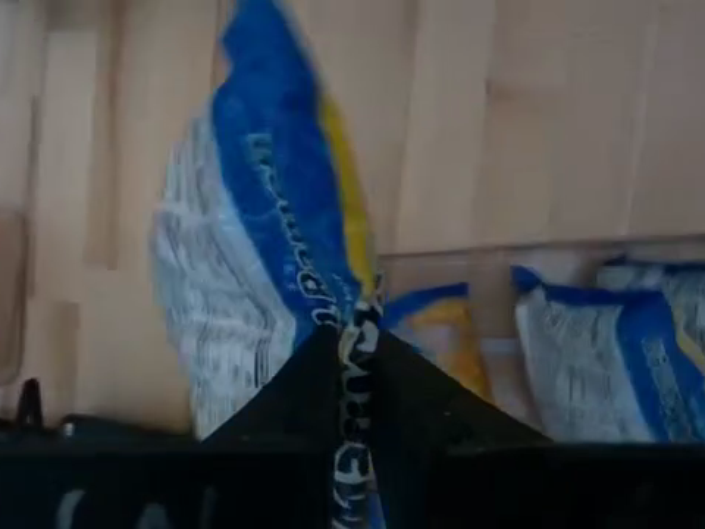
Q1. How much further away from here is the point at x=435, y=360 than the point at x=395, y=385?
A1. 24.2 centimeters

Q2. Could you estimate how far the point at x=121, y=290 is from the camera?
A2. 34.4 centimeters

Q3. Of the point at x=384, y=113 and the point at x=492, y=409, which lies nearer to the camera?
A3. The point at x=492, y=409

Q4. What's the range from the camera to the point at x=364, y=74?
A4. 32.2 centimeters

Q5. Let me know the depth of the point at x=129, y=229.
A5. 34.1 centimeters

